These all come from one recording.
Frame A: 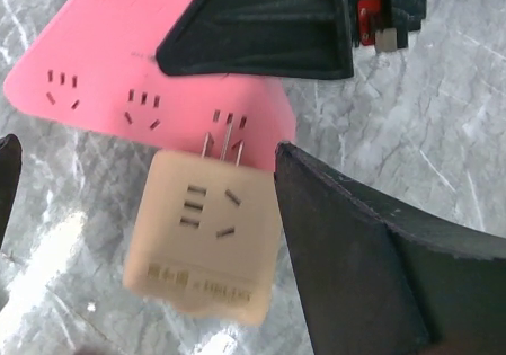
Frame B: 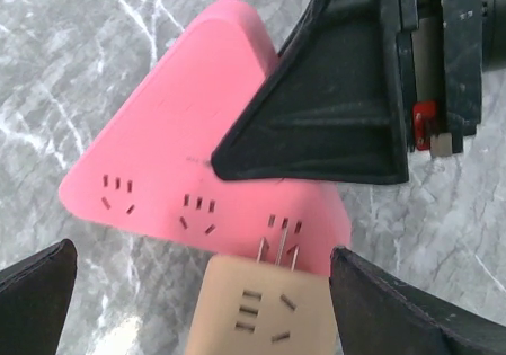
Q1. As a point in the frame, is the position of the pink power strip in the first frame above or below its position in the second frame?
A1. Above

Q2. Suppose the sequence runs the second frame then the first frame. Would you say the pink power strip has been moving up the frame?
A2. Yes

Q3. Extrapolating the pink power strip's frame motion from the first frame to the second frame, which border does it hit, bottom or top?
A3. Bottom

